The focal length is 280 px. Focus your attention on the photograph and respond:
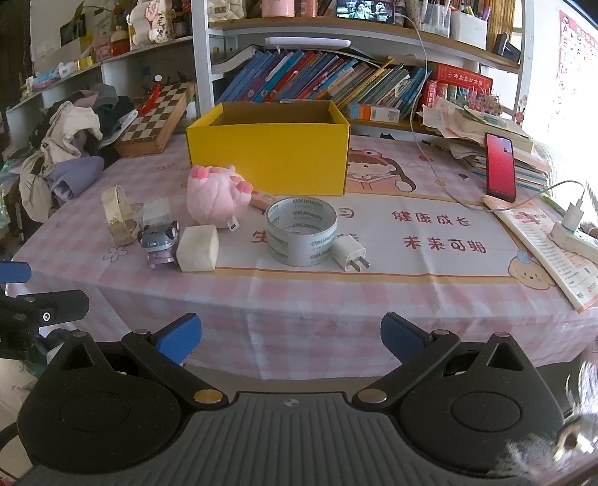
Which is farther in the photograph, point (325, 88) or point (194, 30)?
point (325, 88)

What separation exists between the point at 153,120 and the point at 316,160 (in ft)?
1.675

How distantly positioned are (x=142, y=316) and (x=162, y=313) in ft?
0.133

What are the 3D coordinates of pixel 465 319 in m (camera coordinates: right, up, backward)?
(0.191, -0.077, -0.251)

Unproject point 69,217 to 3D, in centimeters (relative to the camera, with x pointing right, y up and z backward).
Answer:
(-42.1, 6.0, -41.2)

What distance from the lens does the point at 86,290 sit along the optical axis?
298 millimetres

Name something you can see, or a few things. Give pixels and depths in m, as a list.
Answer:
- tape roll (301, 236): 0.285 m
- cream block (197, 248): 0.294 m
- grey toy car (159, 239): 0.278 m
- pink plush (215, 196): 0.324 m
- white charger (347, 251): 0.296 m
- cream watch (118, 219): 0.306 m

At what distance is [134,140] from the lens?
1.963 ft

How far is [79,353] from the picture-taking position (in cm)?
6.7

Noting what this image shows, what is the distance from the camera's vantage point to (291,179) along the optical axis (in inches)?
16.31

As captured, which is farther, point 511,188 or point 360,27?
point 360,27

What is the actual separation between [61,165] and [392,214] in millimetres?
708

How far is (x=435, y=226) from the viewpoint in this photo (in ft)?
1.224

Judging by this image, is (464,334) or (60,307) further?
(464,334)

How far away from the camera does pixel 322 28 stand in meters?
0.614

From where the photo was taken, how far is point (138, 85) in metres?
0.869

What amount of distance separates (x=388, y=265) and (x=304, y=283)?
0.336 feet

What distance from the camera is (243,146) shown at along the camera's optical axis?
38.1 cm
